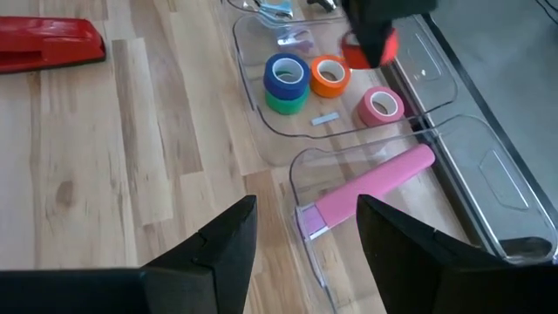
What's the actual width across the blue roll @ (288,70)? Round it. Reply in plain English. About 2 inches.
